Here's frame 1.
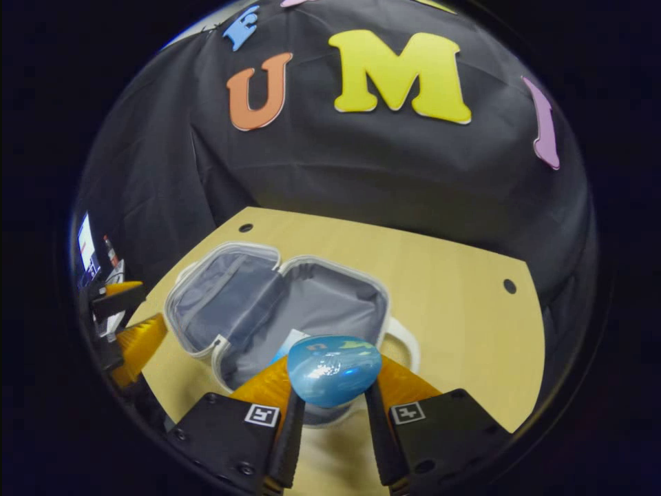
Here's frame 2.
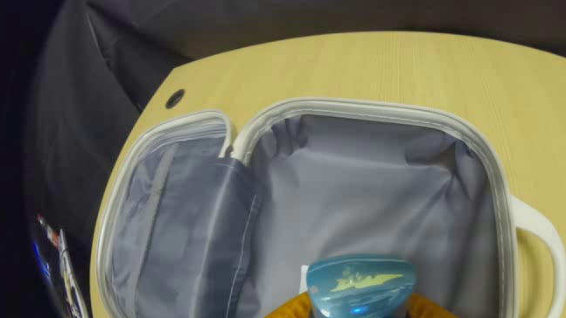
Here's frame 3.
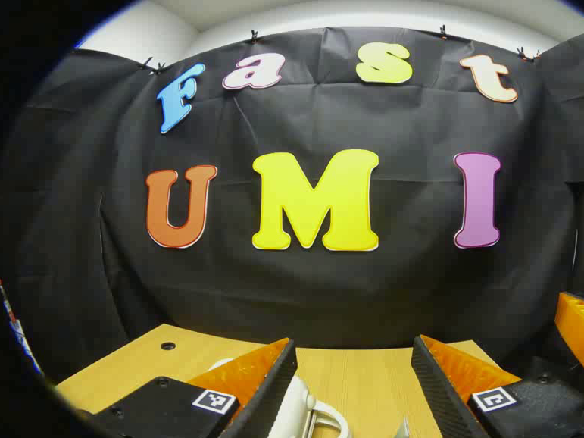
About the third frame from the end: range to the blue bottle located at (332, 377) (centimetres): 8.7
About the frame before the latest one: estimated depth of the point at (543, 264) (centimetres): 16.7
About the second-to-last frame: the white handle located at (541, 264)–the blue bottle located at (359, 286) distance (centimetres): 22.8
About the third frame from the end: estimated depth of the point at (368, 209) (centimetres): 67.6
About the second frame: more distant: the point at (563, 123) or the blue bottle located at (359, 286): point at (563, 123)
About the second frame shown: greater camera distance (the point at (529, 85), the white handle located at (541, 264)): point at (529, 85)
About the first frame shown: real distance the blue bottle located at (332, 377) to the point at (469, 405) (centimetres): 6.5
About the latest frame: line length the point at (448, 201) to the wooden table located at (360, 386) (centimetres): 54.9
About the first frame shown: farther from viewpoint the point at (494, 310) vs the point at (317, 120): point at (317, 120)
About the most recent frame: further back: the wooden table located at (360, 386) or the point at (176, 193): point at (176, 193)
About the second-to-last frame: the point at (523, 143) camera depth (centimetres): 23.3
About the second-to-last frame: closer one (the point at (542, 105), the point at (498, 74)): point at (542, 105)
